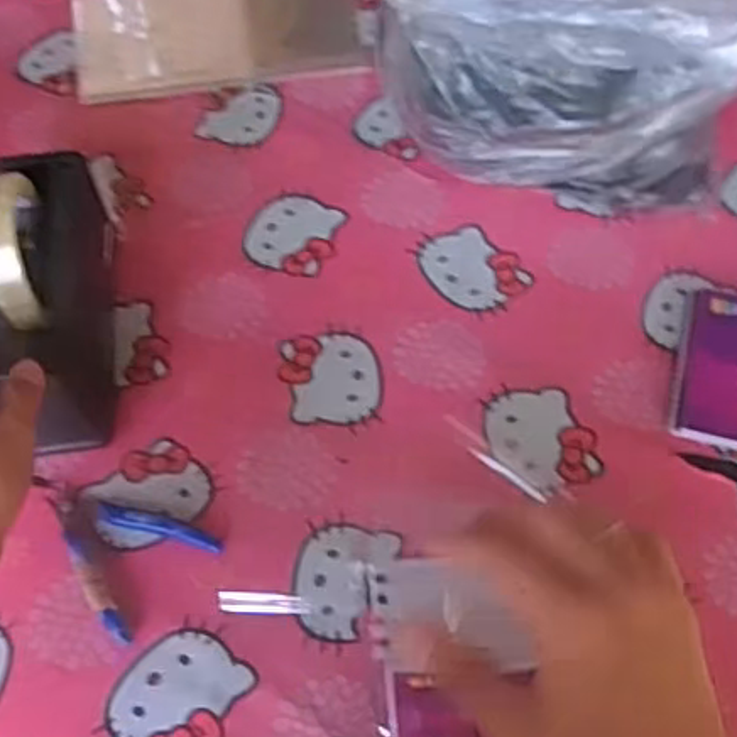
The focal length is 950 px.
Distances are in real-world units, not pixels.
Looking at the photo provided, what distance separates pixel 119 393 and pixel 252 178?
0.232 metres

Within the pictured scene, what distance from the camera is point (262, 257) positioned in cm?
76.7

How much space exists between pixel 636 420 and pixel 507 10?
29.0cm

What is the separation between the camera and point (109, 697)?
1.890ft

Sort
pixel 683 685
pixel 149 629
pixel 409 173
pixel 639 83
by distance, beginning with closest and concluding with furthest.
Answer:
1. pixel 683 685
2. pixel 149 629
3. pixel 639 83
4. pixel 409 173

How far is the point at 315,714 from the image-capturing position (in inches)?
22.25

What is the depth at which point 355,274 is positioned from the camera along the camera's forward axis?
2.479 feet

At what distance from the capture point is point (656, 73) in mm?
676

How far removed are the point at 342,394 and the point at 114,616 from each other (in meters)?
0.217

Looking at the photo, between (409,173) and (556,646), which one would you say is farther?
(409,173)

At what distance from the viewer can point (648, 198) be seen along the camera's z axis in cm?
76.9

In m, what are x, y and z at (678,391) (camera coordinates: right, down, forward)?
(0.227, 0.017, 0.682)

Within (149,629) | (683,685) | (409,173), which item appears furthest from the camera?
(409,173)

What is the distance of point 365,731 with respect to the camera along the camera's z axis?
558 mm

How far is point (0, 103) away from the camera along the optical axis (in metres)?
0.879

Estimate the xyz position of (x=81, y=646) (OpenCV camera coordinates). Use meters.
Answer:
(-0.179, 0.175, 0.597)

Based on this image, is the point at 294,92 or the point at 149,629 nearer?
the point at 149,629

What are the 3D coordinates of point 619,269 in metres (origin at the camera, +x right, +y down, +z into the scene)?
(0.201, -0.078, 0.754)

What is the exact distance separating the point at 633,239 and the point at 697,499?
0.238 metres

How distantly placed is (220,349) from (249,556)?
17.1cm

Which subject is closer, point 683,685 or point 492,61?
point 683,685

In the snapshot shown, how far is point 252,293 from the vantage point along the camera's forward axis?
746 millimetres

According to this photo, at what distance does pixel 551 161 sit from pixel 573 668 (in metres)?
0.497
